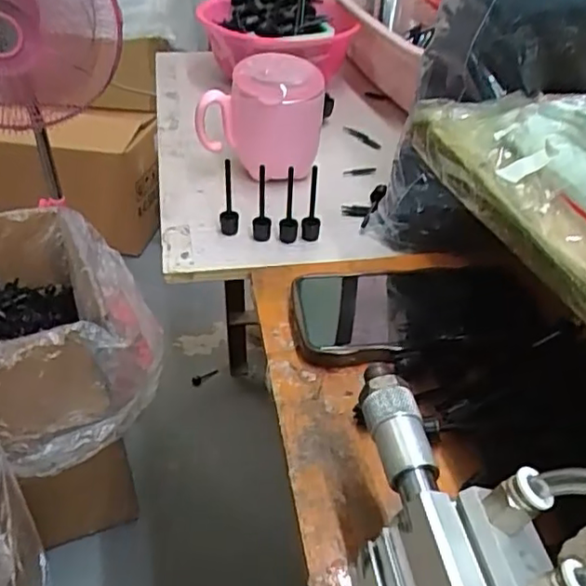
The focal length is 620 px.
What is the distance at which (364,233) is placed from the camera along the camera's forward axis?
0.510m

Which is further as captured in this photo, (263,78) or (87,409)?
(87,409)

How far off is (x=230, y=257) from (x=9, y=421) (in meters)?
0.459

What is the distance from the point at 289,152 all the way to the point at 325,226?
84mm

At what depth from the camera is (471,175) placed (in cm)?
31.5

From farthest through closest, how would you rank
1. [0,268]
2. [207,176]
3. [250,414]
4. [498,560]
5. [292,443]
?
[250,414] > [0,268] > [207,176] > [292,443] > [498,560]

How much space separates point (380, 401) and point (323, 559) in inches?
3.32

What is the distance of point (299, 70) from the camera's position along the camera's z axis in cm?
51.6

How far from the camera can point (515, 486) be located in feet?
0.671

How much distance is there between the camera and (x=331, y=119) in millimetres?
660

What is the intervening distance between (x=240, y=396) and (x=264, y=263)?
2.849 ft

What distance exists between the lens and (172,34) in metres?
1.515

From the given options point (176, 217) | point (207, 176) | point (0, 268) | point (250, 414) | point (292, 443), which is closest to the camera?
point (292, 443)

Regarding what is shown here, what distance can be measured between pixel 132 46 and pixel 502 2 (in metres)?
1.211

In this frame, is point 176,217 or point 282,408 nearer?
point 282,408

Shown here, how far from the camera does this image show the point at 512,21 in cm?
38.5

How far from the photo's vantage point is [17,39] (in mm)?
890

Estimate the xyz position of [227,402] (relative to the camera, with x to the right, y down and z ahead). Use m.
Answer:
(-0.139, 0.231, 1.313)

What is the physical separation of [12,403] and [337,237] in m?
0.494

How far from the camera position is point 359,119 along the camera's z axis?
26.97 inches

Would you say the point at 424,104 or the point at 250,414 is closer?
the point at 424,104

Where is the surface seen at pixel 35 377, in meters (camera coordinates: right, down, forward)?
(-0.322, 0.105, 0.777)

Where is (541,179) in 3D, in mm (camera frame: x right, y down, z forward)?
(116, -53, 290)
